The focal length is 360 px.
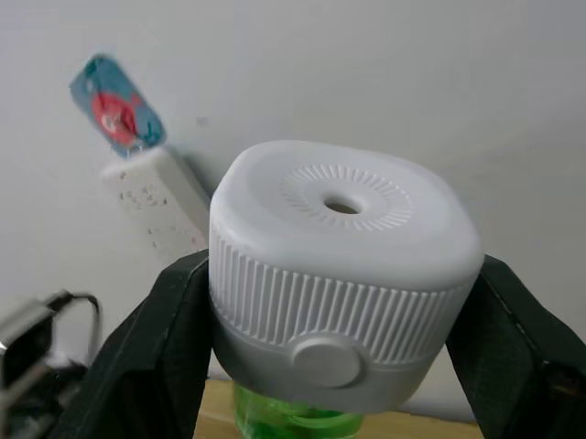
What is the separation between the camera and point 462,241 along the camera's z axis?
0.068 meters

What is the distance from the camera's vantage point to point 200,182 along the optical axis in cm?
33.0

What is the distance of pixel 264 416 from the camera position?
9.0 cm

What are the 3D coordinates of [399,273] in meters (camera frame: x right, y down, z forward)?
(0.018, 0.010, 0.061)

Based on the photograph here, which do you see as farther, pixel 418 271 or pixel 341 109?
pixel 341 109

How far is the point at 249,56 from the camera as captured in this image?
23.9cm

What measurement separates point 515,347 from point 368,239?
0.032 metres

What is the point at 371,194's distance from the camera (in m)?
0.085

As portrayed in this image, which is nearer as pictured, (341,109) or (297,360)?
(297,360)

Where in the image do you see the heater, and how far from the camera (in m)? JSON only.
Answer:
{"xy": [338, 265], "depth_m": 0.060}

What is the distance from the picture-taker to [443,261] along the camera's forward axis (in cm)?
6.3

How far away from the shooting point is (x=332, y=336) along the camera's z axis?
6.5cm

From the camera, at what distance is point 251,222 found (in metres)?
0.065

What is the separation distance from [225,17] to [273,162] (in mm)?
190

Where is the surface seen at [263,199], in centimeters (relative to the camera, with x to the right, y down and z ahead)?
(-0.7, -0.4, 7.2)

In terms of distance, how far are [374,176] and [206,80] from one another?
21.7 cm
